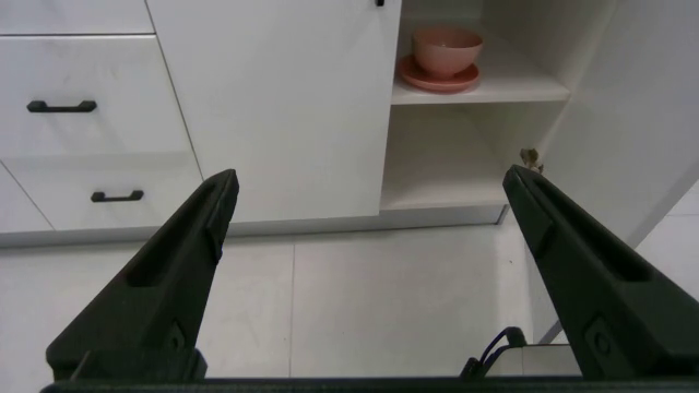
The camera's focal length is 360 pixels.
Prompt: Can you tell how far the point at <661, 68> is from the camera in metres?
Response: 0.555 m

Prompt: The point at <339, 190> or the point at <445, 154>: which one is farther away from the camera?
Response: The point at <445, 154>

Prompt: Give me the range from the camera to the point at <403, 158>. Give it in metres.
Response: 1.001 m

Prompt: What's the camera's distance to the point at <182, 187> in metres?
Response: 0.763 m

